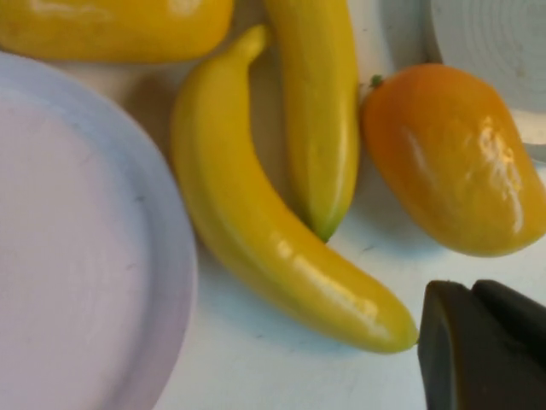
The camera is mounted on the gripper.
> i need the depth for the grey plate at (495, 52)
31.3 cm.
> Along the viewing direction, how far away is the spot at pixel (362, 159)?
28.9 cm.
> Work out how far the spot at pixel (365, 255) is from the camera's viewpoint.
29.0 cm.
